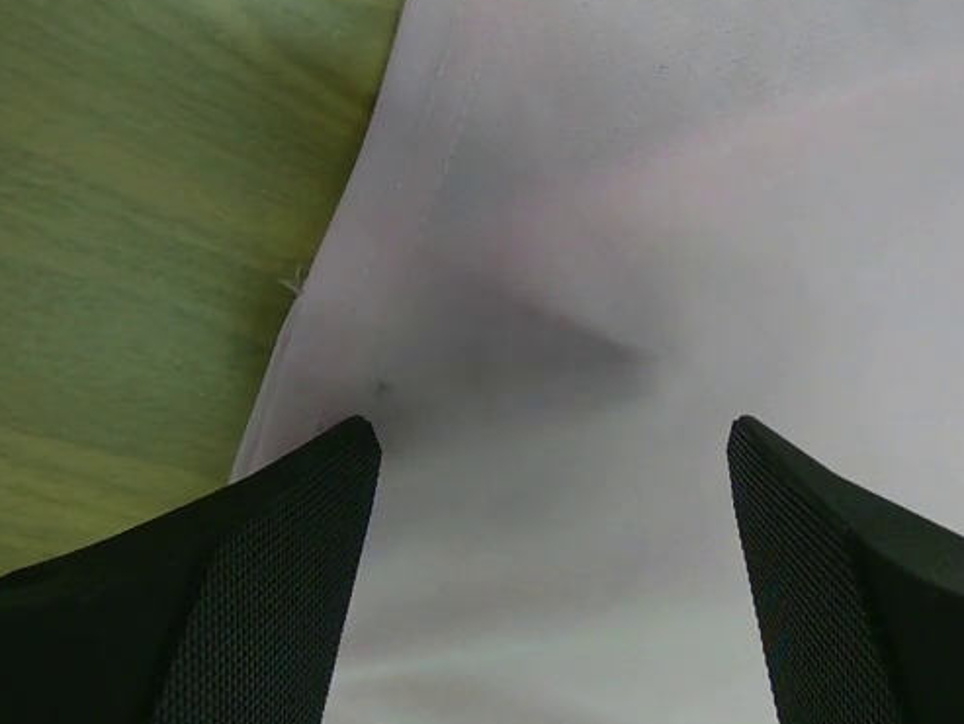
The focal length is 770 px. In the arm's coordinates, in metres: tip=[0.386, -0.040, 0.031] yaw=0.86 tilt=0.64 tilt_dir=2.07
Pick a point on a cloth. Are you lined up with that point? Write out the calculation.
Cloth: pixel (812, 145)
Spot straight below the gripper: (531, 392)
Gap right in the picture ≈ 0.063 m
Gap up in the picture ≈ 0.051 m
Picture right, in the arm's axes = (cos(yaw), sin(yaw)) = (cos(0.86), sin(0.86)) = (0.652, 0.758)
Picture up, in the arm's axes = (-sin(yaw), cos(yaw)) = (-0.758, 0.652)
Move = gap right × picture right + gap up × picture up = 0.063 × (0.652, 0.758) + 0.051 × (-0.758, 0.652) = (0.002, 0.081) m
Goal = tip + move = (0.386, -0.040) + (0.002, 0.081) = (0.388, 0.041) m
Length of the move = √(0.002² + 0.081²) = 0.081 m
Lined up (within 0.02 m)? 0.081 ≥ 0.02, so no
